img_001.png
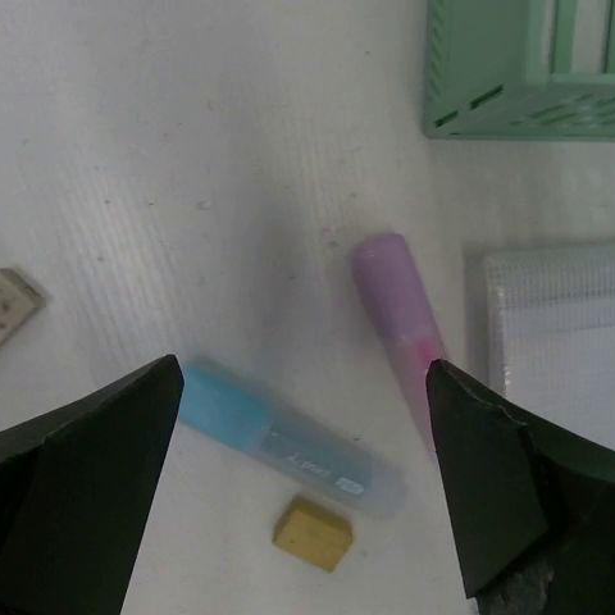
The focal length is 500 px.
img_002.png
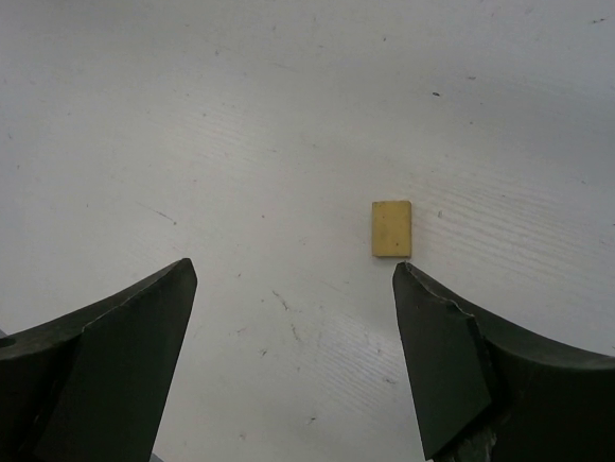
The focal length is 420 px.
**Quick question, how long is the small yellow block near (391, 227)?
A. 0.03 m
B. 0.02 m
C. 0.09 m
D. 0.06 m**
A

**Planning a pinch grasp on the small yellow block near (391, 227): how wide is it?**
0.02 m

